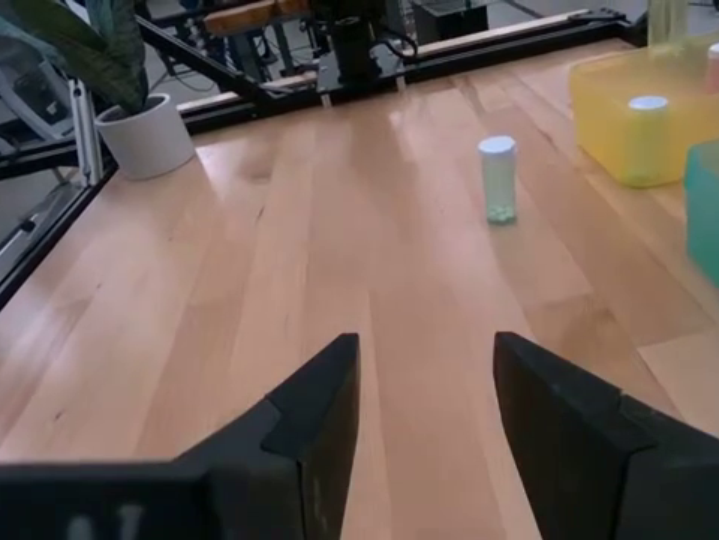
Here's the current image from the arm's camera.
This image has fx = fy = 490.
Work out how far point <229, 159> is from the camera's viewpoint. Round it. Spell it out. Sixty-two centimetres.
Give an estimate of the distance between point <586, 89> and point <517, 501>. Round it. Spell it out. Thirty-four centimetres.
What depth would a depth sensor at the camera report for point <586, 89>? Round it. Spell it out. Thirty-nine centimetres.
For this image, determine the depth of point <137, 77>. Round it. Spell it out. Fifty-eight centimetres.
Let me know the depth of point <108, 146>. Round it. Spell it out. Sixty-two centimetres.
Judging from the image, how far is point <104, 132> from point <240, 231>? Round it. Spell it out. Twenty-eight centimetres.
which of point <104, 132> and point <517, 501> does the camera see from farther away Point <104, 132>.
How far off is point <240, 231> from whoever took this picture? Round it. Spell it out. Forty-six centimetres.
